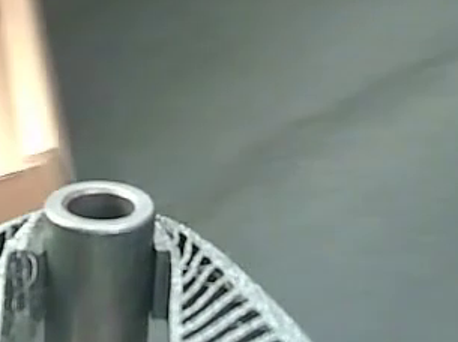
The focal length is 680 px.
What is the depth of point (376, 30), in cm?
30.3
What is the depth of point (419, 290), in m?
0.220
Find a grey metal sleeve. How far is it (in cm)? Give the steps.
Location: (96, 302)
Endpoints: (44, 296), (153, 296)
Apparent span = 153 - 44 = 109 px
Actual span ≈ 2.0 cm
Distance = focal length × actual span / apparent span = 680 × 2.0 / 109 = 12.5 cm
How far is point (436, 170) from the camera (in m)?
0.248
